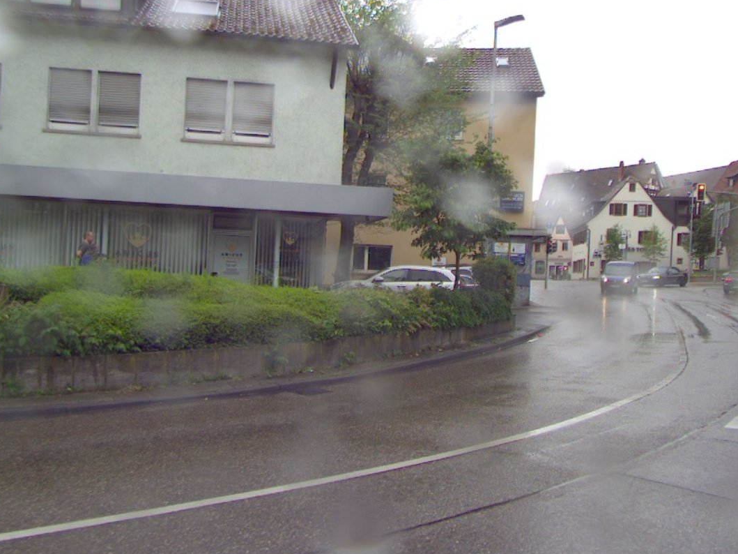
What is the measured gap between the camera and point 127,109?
16.3 meters

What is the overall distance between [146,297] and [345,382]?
144 inches

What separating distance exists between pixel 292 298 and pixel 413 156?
5017 mm

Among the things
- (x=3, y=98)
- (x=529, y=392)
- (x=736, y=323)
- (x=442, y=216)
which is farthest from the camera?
(x=736, y=323)

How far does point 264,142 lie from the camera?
16.9m

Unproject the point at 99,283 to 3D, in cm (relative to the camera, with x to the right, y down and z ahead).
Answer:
(-413, 10, 1019)

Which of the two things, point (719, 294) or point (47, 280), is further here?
point (719, 294)

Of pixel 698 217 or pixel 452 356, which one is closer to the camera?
pixel 452 356

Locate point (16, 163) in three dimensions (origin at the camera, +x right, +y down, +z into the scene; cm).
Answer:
(-799, -247, 1492)

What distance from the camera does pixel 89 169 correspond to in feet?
50.0

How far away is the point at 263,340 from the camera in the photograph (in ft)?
33.0

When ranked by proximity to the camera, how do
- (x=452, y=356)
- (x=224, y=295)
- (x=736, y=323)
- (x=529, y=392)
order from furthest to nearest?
1. (x=736, y=323)
2. (x=452, y=356)
3. (x=224, y=295)
4. (x=529, y=392)

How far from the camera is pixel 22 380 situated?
7.76 m

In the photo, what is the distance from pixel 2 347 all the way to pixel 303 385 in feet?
14.3

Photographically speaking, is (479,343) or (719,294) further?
(719,294)

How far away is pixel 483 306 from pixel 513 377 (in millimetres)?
5453

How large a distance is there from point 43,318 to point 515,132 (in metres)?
24.9

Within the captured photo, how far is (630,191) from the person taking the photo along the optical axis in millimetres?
79194

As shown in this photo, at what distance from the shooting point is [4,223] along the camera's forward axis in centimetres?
1581

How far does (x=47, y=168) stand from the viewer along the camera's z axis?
1507cm

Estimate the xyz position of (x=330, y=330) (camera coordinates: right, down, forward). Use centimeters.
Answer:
(-64, 84, 1118)

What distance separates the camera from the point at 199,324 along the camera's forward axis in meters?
9.38

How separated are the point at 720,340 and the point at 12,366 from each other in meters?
15.5
